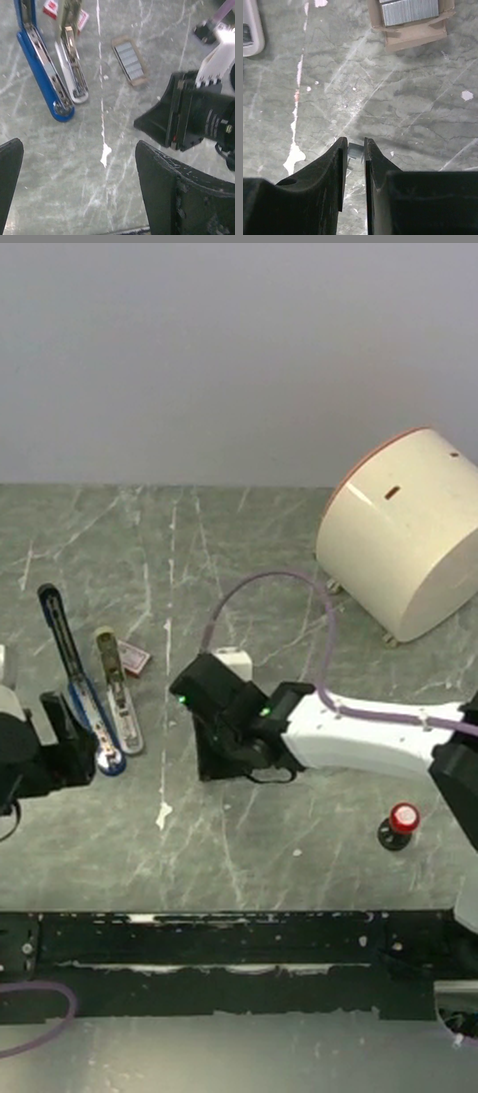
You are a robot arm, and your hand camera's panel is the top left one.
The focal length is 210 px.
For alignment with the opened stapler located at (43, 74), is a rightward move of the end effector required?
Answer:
No
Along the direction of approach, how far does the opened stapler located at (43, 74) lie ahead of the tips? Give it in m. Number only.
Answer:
0.166
